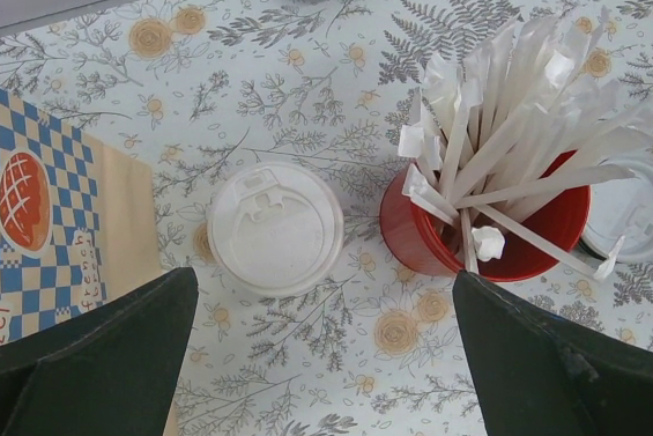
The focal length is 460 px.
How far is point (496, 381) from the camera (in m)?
0.11
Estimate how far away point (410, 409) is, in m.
0.40
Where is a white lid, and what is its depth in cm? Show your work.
Position in the image: (275, 219)
Edge pixels: (220, 191), (331, 265)
Span in the image = sqrt((331 - 220)^2 + (265 - 191)^2) = 133 px
Real span ≈ 8.5 cm
Distance = focal length * real span / span in the image = 460 * 8.5 / 133 = 29.4 cm
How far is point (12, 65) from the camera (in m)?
0.42
